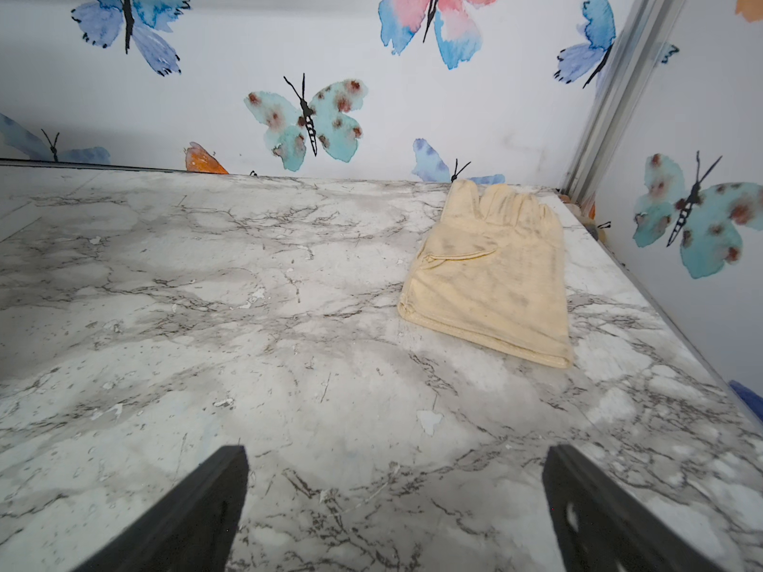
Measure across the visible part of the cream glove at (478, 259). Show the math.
True size ≈ 12.9 cm
Edges: (424, 242), (564, 287)
Size in the image = sqrt((564 - 424)^2 + (287 - 242)^2) = 147 px
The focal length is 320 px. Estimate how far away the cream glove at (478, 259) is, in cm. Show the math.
Distance = focal length * true size / size in the image = 320 * 12.9 / 147 = 28.1 cm
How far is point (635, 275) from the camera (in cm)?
39.3
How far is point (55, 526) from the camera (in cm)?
15.0
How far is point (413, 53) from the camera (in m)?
0.362
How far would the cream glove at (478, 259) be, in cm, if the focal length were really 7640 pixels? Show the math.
Distance = focal length * true size / size in the image = 7640 * 12.9 / 147 = 670.4 cm
